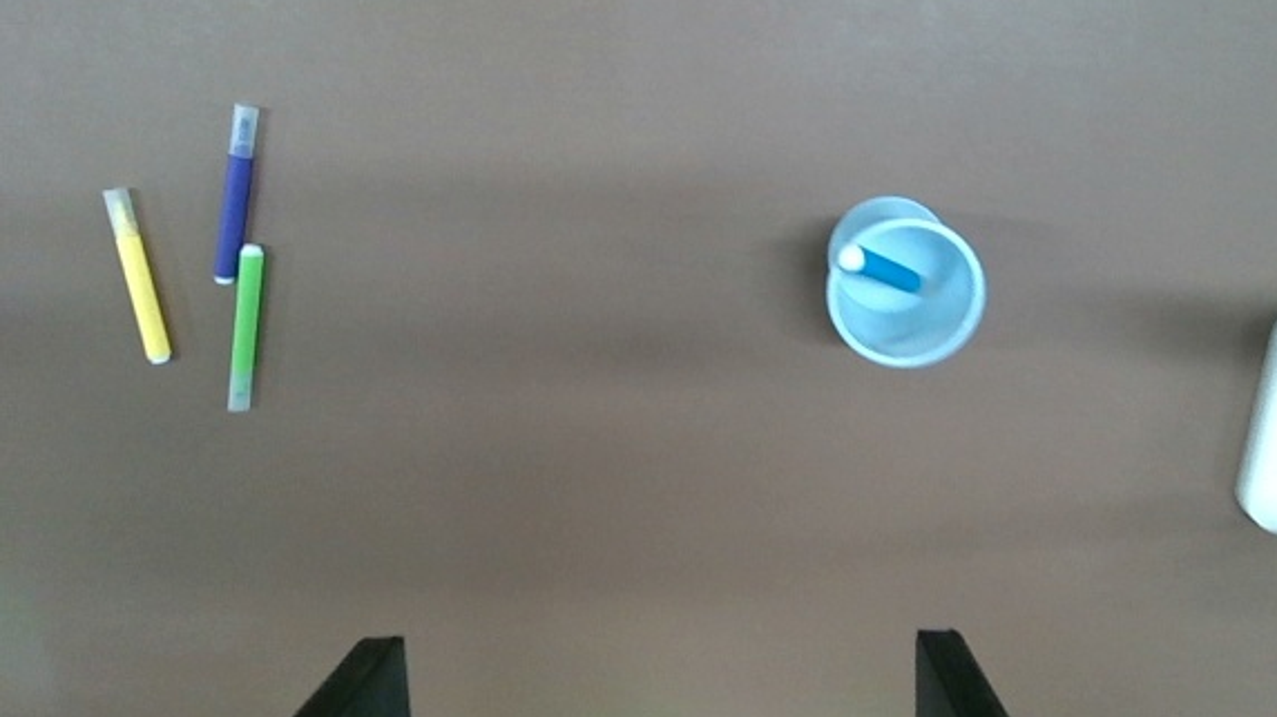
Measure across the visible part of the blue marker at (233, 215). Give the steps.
Actual span ≈ 12.9 cm
Edge pixels: (224, 283), (248, 106)
Span in the image = √((248 − 224)² + (283 − 106)²) = 179 px
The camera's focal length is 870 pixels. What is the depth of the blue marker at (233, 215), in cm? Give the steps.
Depth = focal length × actual span / span in the image = 870 × 12.9 / 179 = 62.7 cm
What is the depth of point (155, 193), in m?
0.624
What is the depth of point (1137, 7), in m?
0.538
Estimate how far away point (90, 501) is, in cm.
70.4
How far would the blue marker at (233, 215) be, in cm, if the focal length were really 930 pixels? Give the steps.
Depth = focal length × actual span / span in the image = 930 × 12.9 / 179 = 67.0 cm
